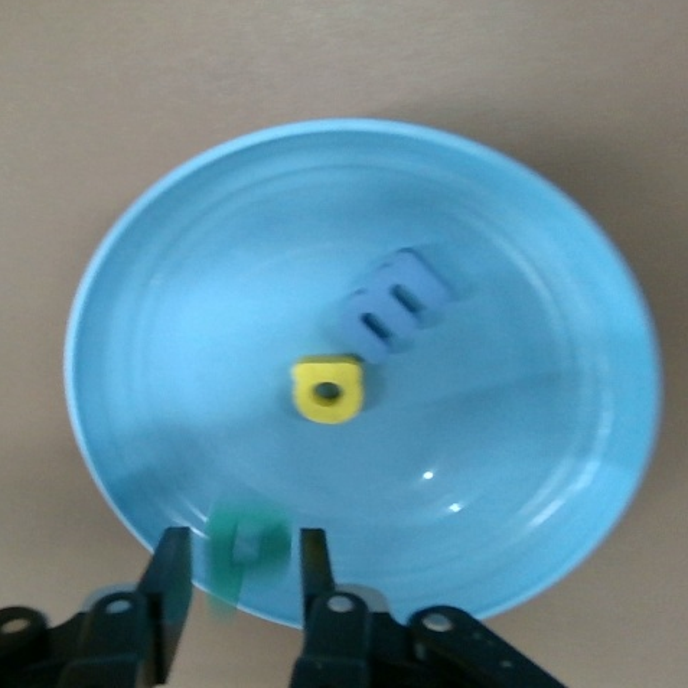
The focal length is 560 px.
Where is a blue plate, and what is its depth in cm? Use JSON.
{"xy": [491, 460], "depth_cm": 20.5}
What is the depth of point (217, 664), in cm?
28.5
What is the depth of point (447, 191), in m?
0.165
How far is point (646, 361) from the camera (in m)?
0.165
